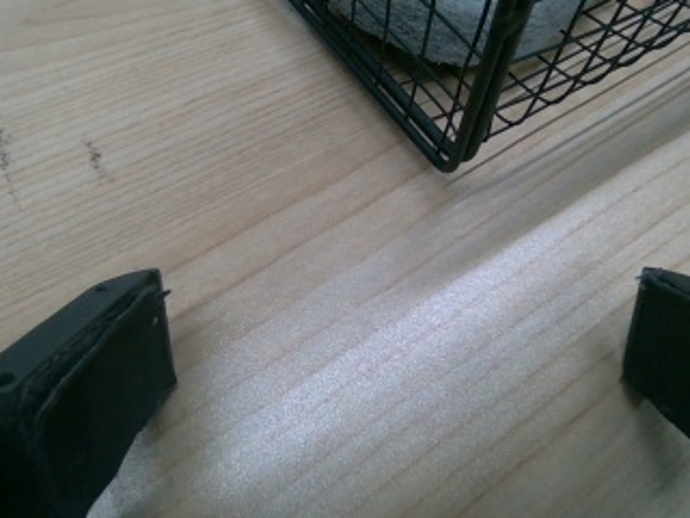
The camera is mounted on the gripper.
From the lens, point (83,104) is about 13.1 centimetres away.
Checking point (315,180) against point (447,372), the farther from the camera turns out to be point (315,180).
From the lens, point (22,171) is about 12.1 centimetres away.
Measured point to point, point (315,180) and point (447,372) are 5.6 centimetres apart.
